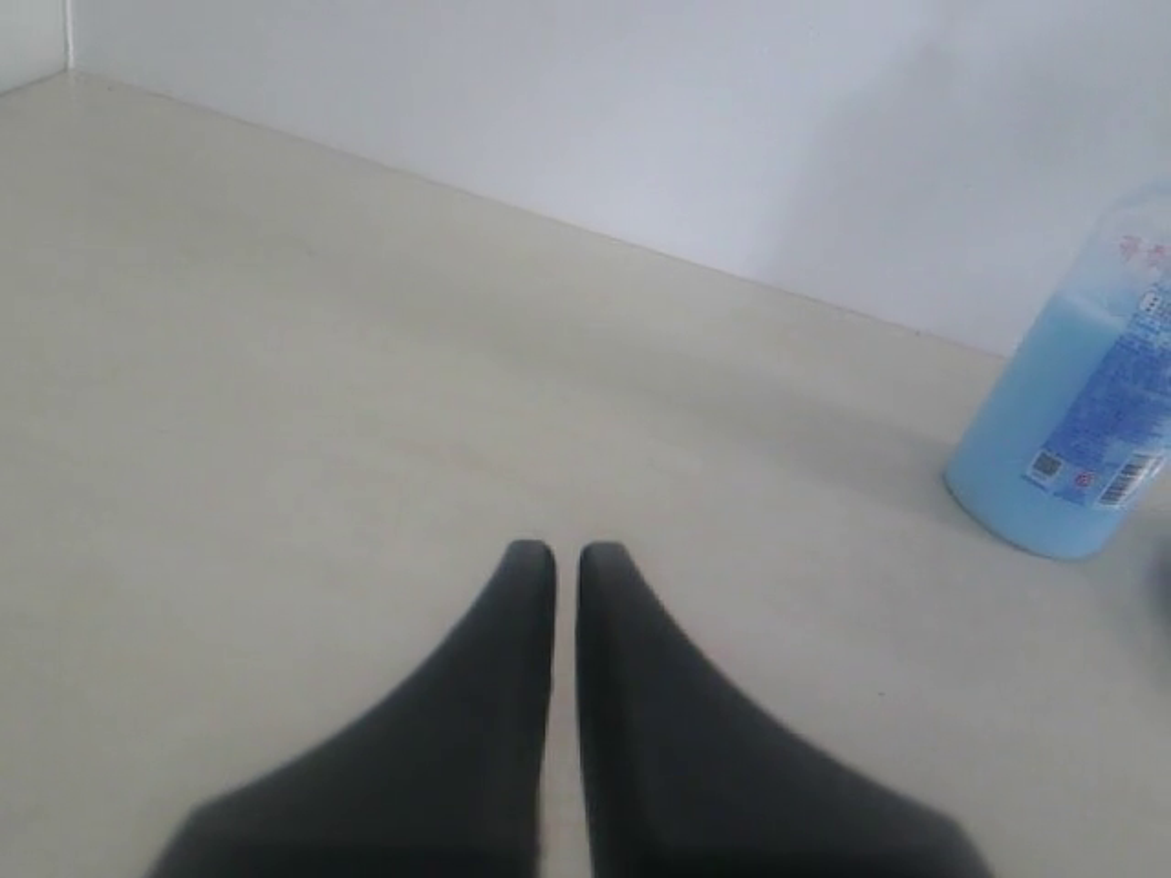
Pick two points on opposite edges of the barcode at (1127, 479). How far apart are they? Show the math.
Real size ~ 3.3 cm
Opposite edges: (1103, 504), (1151, 456)
Size in pixels = sqrt((1151 - 1103)**2 + (504 - 456)**2) = 68 px
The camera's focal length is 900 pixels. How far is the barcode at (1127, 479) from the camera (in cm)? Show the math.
Distance from the camera = focal length * real size / size in pixels = 900 * 3.3 / 68 = 43.7 cm
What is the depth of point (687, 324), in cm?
61.1
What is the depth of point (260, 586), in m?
0.341
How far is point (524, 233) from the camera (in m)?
0.667
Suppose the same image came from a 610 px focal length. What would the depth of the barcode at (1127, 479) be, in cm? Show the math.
Distance from the camera = focal length * real size / size in pixels = 610 * 3.3 / 68 = 29.6 cm
